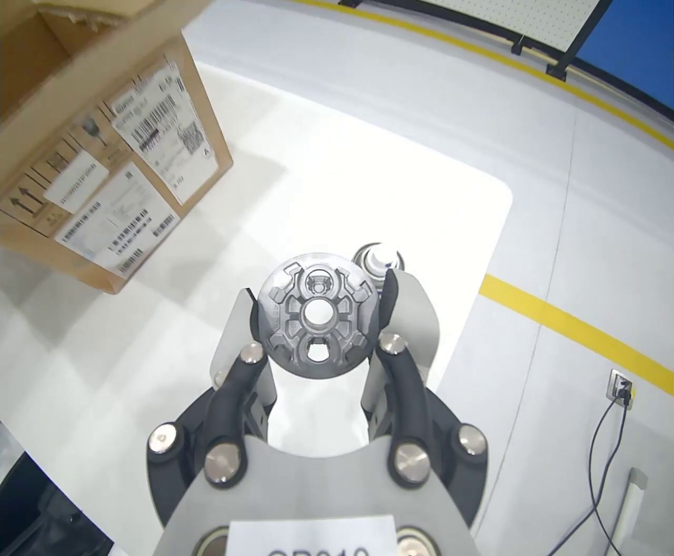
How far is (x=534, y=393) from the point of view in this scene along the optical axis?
2.541ft

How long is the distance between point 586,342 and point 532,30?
1901mm

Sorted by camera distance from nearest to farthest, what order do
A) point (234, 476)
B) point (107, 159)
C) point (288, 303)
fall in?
point (234, 476)
point (288, 303)
point (107, 159)

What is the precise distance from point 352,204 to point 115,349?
319mm

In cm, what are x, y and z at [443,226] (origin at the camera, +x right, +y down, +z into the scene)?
(14.0, -6.1, 32.1)

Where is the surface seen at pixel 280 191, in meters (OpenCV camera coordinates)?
(-0.070, -0.110, 0.338)

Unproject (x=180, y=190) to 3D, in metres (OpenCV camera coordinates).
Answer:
(-0.176, -0.098, 0.289)

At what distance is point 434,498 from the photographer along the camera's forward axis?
0.172 ft

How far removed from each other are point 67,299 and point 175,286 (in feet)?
0.437

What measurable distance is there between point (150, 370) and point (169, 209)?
0.178 meters

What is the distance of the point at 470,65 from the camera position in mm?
1486

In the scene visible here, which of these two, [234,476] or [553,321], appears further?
[553,321]

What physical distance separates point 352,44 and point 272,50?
0.486 metres

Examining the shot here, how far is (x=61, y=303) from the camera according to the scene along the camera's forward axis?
0.284m

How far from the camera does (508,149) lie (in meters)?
1.230

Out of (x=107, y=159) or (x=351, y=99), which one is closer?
(x=107, y=159)

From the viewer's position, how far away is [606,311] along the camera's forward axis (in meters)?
0.914

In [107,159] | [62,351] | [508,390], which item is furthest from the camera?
[508,390]

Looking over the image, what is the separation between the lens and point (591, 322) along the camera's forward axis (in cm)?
89.5

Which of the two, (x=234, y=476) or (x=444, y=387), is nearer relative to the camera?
(x=234, y=476)

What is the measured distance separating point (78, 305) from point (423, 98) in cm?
165.2

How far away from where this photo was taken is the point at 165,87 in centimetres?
21.4

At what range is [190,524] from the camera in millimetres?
49
